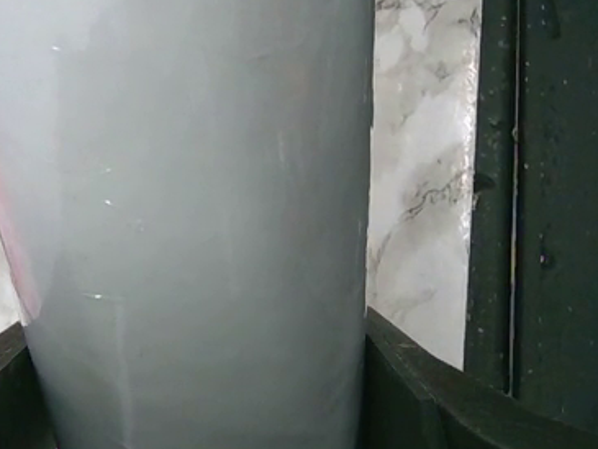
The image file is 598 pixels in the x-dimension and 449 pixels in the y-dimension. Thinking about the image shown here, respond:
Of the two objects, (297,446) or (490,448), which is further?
(297,446)

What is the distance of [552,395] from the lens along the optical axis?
12.20 inches

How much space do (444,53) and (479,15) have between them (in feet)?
0.094

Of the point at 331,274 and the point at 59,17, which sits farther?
the point at 331,274

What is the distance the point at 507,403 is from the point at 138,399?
5.3cm

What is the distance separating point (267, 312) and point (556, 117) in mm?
296

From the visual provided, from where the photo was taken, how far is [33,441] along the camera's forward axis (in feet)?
0.368

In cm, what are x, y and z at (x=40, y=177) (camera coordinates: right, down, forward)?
(-3.3, -0.6, 7.8)

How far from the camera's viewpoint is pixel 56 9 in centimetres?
6.9

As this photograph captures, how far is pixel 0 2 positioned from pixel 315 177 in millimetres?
43

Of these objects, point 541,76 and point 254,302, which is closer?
point 254,302

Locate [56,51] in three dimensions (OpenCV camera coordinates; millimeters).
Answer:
(-27, -19, 70)

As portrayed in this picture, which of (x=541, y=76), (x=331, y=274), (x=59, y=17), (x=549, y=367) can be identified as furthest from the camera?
(x=541, y=76)

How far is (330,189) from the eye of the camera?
0.088m

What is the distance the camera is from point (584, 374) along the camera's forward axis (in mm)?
311

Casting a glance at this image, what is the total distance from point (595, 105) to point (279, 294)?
1.000 ft

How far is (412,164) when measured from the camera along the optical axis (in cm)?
33.9

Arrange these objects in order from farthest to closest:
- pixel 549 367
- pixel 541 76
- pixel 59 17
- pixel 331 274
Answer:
pixel 541 76 > pixel 549 367 > pixel 331 274 > pixel 59 17

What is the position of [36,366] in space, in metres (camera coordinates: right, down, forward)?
(-0.046, 0.025, 0.109)

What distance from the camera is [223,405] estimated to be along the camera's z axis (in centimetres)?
9.3

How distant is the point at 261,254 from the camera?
85mm

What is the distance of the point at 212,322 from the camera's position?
3.40 inches
